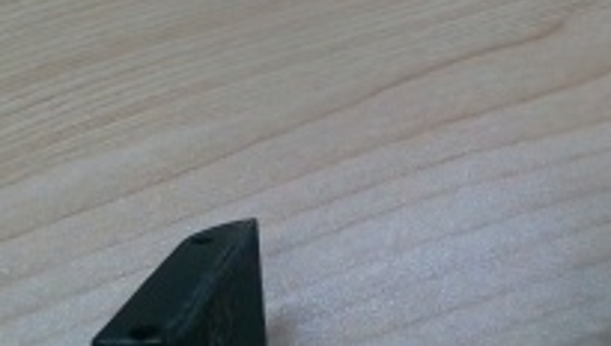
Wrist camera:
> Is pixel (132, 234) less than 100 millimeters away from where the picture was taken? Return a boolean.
false
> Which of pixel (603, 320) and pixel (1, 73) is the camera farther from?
pixel (1, 73)
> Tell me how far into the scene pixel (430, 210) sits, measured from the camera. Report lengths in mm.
approximately 118 millimeters
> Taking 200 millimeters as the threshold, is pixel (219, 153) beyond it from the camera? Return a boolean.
false
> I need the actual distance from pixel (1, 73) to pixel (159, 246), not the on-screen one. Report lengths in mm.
approximately 59 millimeters
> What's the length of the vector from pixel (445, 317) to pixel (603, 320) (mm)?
approximately 27 millimeters
